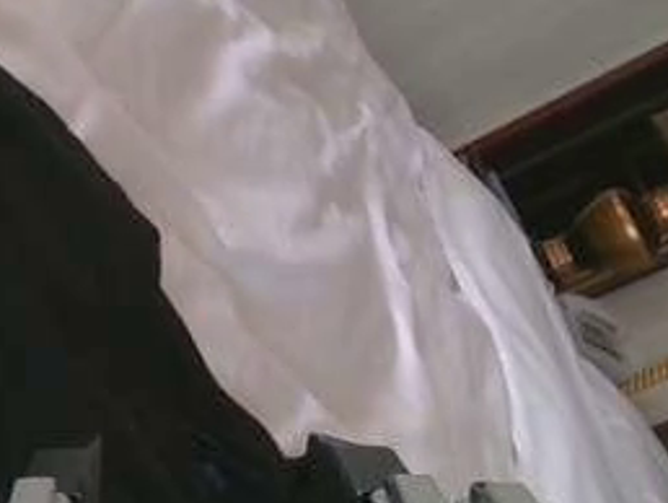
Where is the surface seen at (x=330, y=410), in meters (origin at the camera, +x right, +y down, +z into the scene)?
(-0.004, 0.092, 0.603)

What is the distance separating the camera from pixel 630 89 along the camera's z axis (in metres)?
3.634

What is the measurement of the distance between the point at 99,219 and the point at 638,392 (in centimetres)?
232.6

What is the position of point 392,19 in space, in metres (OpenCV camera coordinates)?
(0.192, -0.803, 3.603)

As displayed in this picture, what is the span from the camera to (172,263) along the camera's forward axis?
1.537 feet

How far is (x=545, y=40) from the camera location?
3.668 metres

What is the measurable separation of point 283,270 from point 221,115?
0.112 metres

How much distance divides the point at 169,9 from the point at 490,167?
3.193 meters

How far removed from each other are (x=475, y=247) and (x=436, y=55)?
238.6cm

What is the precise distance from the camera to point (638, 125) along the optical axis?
366.0 centimetres

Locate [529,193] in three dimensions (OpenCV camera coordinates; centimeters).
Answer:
(67.4, -20.8, 377.8)

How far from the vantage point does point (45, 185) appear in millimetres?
345

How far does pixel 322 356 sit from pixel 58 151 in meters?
0.309

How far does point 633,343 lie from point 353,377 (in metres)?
2.112

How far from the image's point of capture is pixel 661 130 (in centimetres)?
263.9

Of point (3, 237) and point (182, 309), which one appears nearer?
point (3, 237)

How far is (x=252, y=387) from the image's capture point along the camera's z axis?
19.83 inches

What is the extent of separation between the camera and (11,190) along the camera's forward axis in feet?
1.073

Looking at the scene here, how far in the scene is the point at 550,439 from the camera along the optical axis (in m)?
1.059
